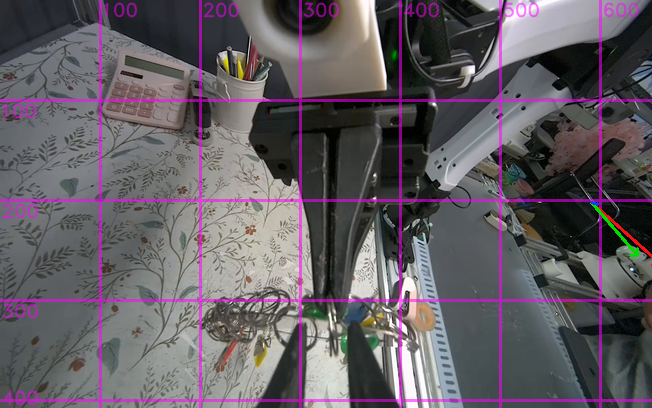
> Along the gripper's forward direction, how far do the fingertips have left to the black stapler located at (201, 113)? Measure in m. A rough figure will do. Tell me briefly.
Roughly 0.37 m ahead of the tips.
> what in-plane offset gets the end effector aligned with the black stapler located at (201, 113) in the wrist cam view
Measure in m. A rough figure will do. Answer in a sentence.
I'd say 0.22 m to the left and 0.04 m up.
